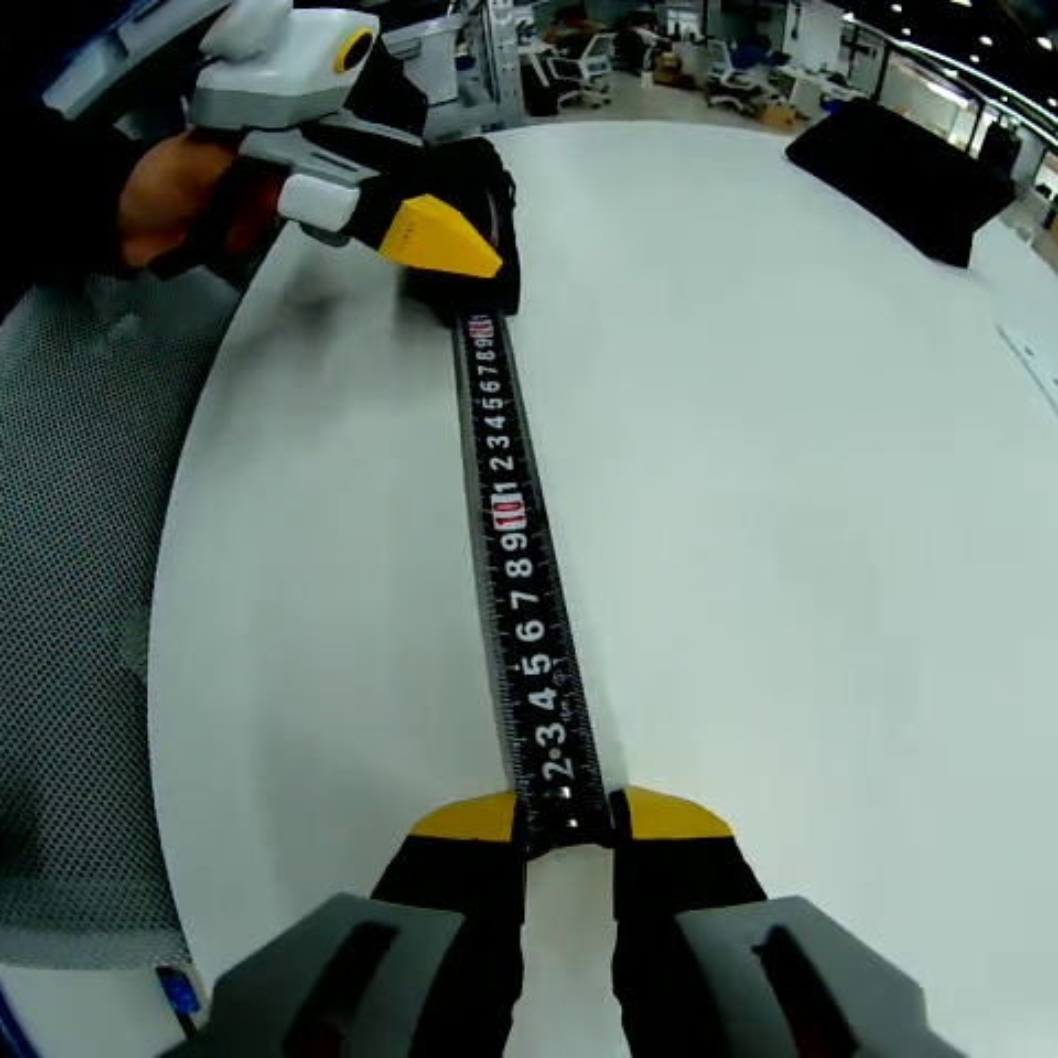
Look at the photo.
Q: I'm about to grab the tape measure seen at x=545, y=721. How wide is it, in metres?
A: 0.022
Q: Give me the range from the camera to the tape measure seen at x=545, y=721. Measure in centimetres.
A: 11.1
